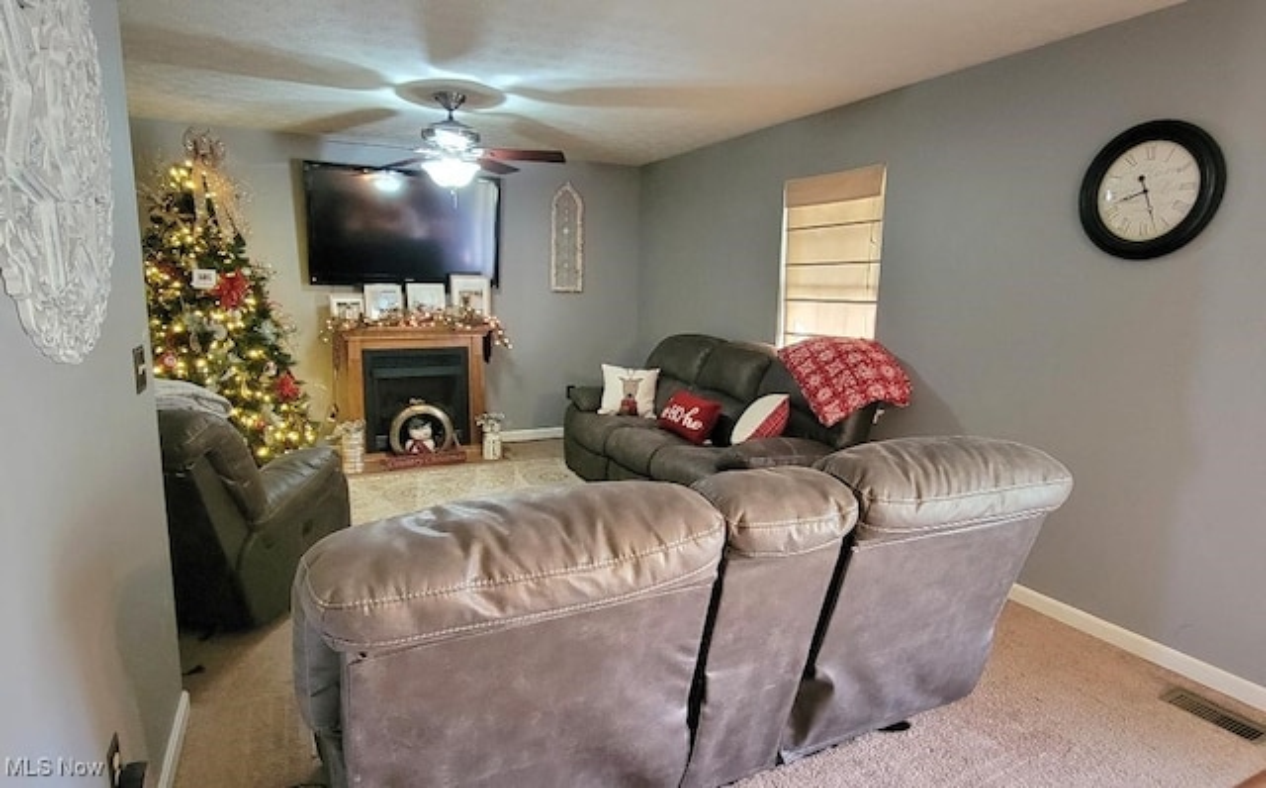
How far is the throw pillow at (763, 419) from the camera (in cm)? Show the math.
Edge pixels: (730, 442), (789, 395)
Actual span ≈ 42.4 cm
Span in the image = √((789 - 730)² + (442 - 395)²) = 75 px
Focal length ≈ 690 px
Distance from the camera = focal length × actual span / span in the image = 690 × 42.4 / 75 = 390.1 cm
